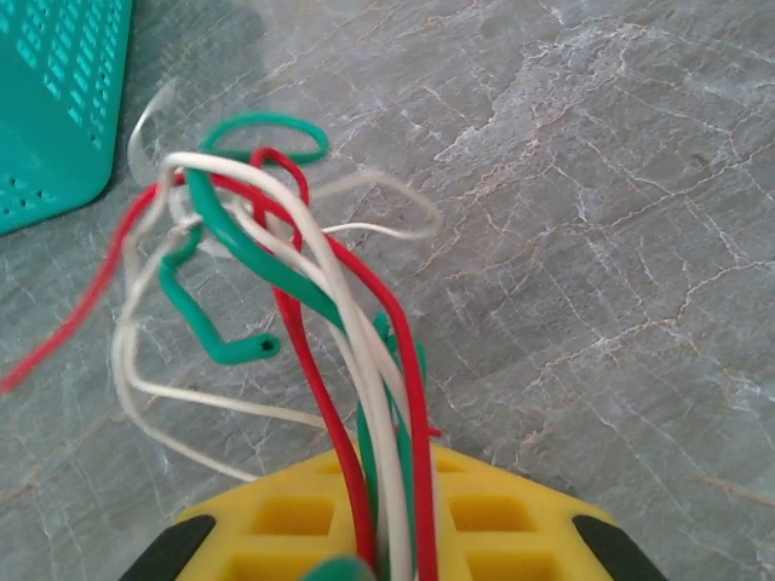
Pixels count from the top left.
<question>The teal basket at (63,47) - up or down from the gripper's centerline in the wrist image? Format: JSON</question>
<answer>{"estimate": "up"}</answer>
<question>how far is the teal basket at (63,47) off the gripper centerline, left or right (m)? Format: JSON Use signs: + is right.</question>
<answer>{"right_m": -0.137}</answer>
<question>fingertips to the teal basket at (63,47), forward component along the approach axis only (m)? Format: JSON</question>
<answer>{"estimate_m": 0.150}</answer>
